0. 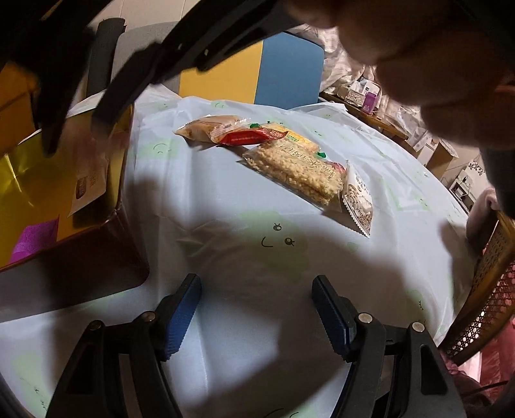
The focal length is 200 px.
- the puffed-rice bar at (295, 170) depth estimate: 7.2 inches.
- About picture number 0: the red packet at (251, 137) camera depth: 7.9 inches.
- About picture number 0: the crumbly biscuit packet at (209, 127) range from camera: 8.4 inches.
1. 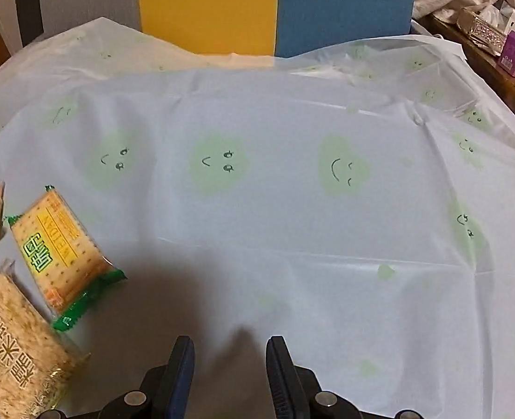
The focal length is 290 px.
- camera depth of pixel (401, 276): 6.7 inches.
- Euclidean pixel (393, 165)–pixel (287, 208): 4.4 inches.
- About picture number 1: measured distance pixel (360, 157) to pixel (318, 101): 3.2 inches.
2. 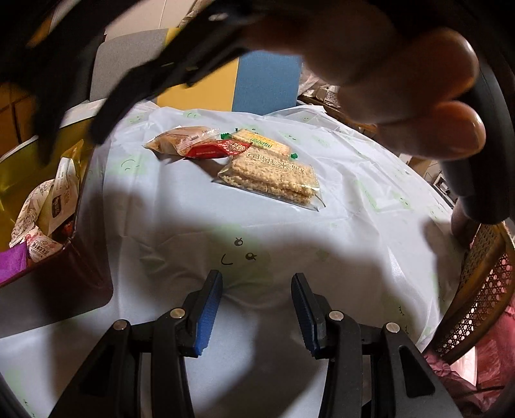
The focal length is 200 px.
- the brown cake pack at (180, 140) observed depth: 8.1 inches.
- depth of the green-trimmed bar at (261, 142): 10.6 inches.
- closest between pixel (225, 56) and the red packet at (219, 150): Pixel (225, 56).
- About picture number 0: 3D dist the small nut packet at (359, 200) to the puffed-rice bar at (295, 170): 2.7 inches.
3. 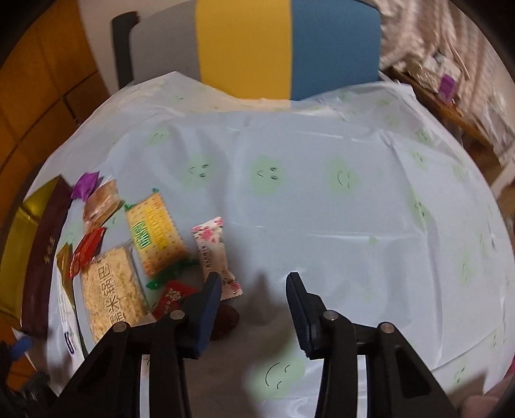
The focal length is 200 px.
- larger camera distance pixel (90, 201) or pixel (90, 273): Pixel (90, 201).
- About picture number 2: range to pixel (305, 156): 12.2 inches.
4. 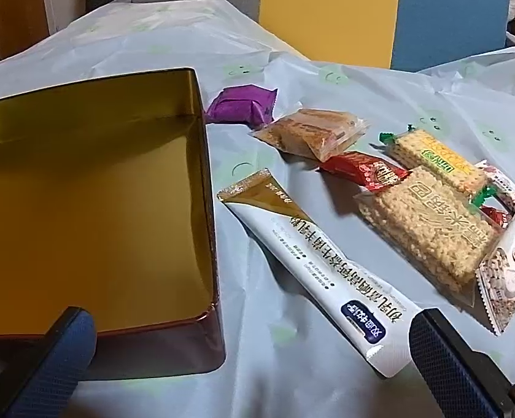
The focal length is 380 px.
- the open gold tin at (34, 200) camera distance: 10.7 inches.
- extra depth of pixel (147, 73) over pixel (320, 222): 2.8 inches.
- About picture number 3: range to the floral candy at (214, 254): 6.9 inches.
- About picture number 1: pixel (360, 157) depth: 9.1 inches.
